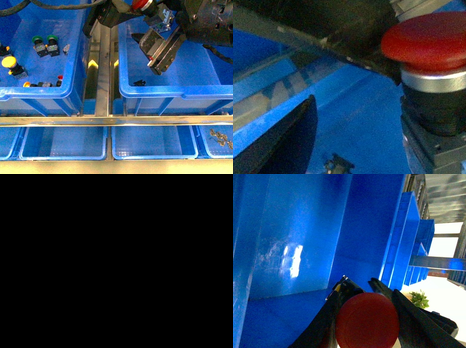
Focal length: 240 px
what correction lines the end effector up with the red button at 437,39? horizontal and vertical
0.007 m right, 0.040 m up
